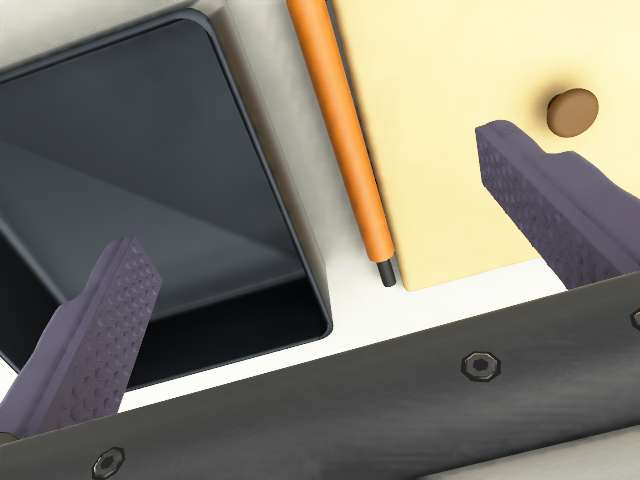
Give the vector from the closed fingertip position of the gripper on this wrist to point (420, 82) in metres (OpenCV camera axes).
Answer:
(0.045, -0.054, 0.040)

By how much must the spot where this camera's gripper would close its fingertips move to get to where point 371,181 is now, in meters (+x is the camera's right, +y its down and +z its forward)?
(0.027, -0.016, 0.059)

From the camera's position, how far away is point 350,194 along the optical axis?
21.5 centimetres

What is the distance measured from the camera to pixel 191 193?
217 millimetres

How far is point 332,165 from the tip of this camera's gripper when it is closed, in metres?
0.071

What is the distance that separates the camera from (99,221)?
0.222m

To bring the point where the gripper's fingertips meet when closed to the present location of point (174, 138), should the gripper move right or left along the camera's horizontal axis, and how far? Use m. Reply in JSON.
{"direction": "left", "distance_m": 0.058}

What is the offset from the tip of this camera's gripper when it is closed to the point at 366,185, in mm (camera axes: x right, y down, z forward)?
(25, -14, 58)

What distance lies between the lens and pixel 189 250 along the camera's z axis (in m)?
0.234

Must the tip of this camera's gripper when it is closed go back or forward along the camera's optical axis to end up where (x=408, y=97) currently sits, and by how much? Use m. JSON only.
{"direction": "forward", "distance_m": 0.043}

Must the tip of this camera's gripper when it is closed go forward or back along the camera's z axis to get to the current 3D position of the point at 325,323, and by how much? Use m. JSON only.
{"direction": "forward", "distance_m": 0.058}

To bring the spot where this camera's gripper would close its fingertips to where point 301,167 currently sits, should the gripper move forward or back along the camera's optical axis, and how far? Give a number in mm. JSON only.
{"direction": "forward", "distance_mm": 66}

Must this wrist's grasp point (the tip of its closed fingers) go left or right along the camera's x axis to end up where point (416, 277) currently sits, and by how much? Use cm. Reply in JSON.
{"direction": "right", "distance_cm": 5.5}

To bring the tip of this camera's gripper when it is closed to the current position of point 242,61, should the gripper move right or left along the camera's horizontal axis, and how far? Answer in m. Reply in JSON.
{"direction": "left", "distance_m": 0.024}

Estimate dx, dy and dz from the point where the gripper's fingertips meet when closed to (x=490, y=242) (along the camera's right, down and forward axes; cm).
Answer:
(9.0, 1.1, 8.7)

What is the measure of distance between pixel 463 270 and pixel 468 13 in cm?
12.4

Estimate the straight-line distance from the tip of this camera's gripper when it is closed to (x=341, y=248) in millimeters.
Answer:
94

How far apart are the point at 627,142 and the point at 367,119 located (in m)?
0.120

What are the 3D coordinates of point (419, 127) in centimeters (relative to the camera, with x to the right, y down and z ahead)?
(4.3, -4.8, 20.3)

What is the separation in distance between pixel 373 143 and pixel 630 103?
11.2 cm
